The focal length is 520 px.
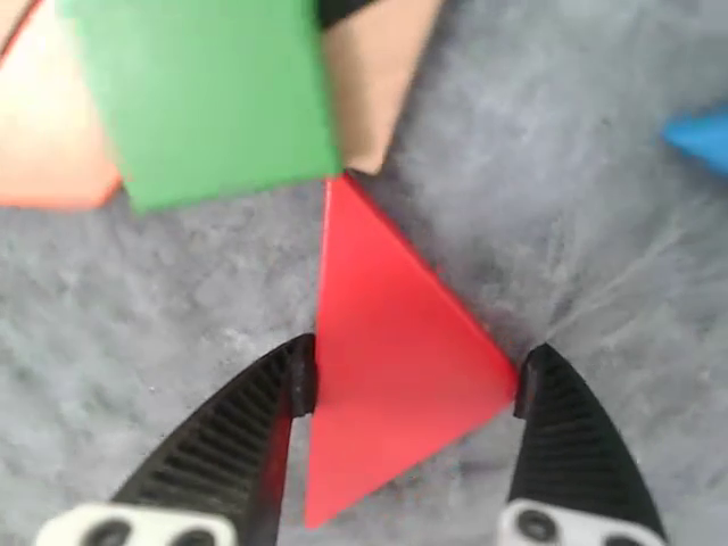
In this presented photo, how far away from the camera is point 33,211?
108 millimetres

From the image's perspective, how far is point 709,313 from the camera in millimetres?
108

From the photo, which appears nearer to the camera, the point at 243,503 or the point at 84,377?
the point at 243,503

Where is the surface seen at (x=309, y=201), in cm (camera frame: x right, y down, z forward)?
(-1.0, -1.3, 10.3)

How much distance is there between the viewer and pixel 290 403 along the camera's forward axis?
0.11 metres

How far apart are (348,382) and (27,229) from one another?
0.08 metres

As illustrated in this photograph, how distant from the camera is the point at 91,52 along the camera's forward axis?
0.08m

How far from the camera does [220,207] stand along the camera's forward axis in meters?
0.10

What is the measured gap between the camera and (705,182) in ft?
0.32

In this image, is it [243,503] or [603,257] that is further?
[603,257]

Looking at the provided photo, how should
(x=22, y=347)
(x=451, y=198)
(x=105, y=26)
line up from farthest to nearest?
(x=22, y=347), (x=451, y=198), (x=105, y=26)

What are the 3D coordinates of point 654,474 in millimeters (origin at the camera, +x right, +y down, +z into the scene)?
(74, 52, 130)

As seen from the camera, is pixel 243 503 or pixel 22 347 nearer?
pixel 243 503

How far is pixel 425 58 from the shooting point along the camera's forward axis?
0.294ft

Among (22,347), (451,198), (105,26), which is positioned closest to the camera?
(105,26)

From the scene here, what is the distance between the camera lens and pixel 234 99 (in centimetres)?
7.9

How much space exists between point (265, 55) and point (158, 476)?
67 millimetres

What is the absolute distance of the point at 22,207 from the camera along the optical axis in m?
0.11

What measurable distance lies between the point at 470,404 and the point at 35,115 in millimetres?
102

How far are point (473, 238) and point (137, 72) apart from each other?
0.07m

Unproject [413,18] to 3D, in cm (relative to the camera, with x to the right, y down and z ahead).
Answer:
(0.8, -3.7, 7.8)

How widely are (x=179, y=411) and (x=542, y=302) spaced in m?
0.09

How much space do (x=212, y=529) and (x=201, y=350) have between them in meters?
0.06
